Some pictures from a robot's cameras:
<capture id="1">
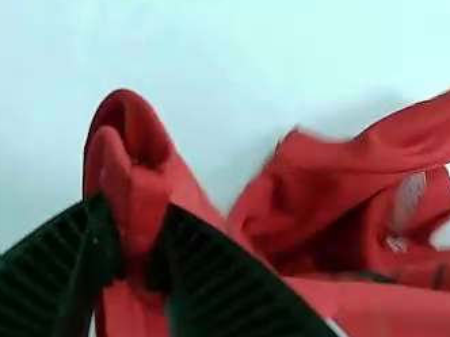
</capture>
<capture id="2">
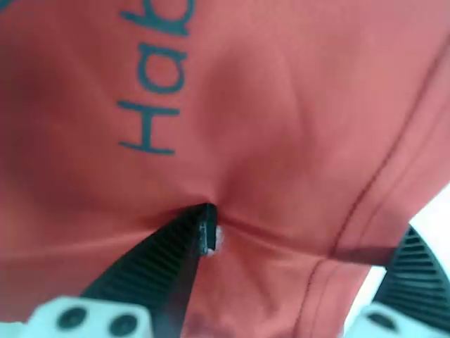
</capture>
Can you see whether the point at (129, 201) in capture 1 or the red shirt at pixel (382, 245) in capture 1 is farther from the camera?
The red shirt at pixel (382, 245) in capture 1 is farther.
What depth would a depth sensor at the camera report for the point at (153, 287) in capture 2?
Estimated at 8.7 centimeters.
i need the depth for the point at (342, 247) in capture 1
Approximately 34.5 centimeters.
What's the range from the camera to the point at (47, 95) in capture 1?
I'd estimate 41.5 centimeters.
